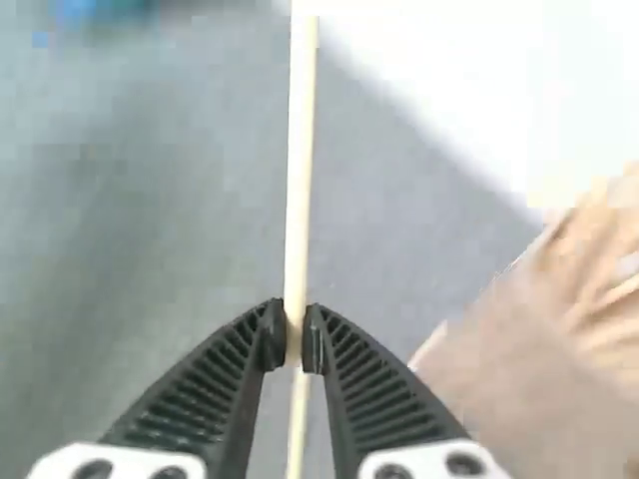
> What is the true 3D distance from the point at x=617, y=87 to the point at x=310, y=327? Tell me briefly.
The point at x=617, y=87 and the point at x=310, y=327 are 0.307m apart.
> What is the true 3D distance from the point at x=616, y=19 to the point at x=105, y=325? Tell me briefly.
The point at x=616, y=19 and the point at x=105, y=325 are 0.382m apart.
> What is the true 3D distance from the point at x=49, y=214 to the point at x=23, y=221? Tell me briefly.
The point at x=49, y=214 and the point at x=23, y=221 are 0.016m apart.
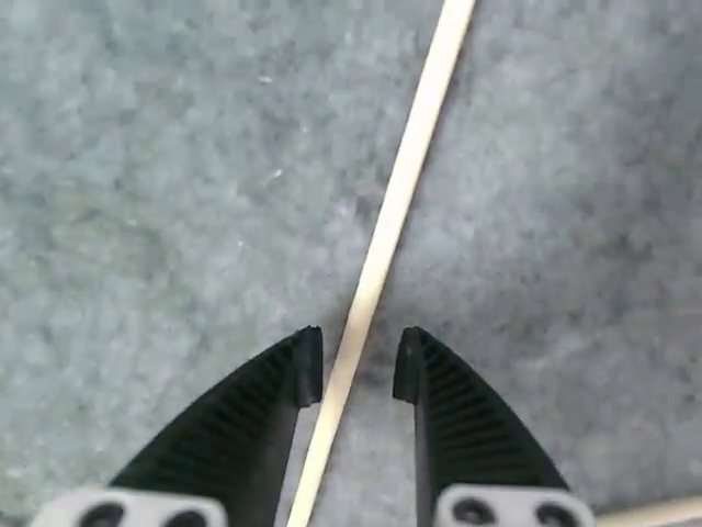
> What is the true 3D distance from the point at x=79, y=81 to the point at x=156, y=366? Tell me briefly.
The point at x=79, y=81 and the point at x=156, y=366 are 0.072m apart.
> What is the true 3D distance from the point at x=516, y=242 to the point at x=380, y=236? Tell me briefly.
The point at x=516, y=242 and the point at x=380, y=236 are 0.034m apart.
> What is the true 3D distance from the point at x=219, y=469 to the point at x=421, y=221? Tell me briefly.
The point at x=219, y=469 and the point at x=421, y=221 are 0.070m apart.
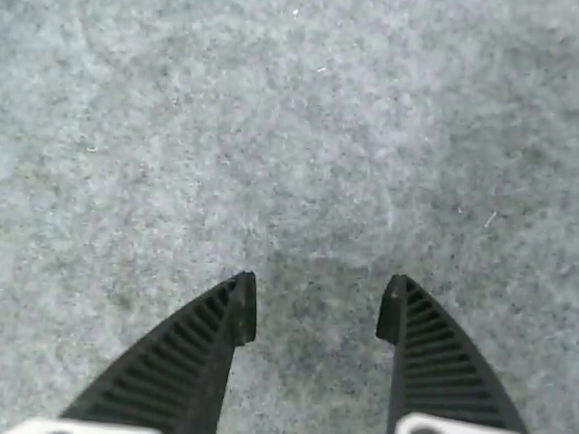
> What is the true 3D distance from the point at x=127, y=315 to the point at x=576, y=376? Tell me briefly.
The point at x=127, y=315 and the point at x=576, y=376 are 0.134m apart.
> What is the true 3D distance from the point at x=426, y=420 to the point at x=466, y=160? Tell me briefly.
The point at x=426, y=420 and the point at x=466, y=160 are 0.089m apart.
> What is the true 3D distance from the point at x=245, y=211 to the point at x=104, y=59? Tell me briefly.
The point at x=245, y=211 and the point at x=104, y=59 are 0.067m apart.
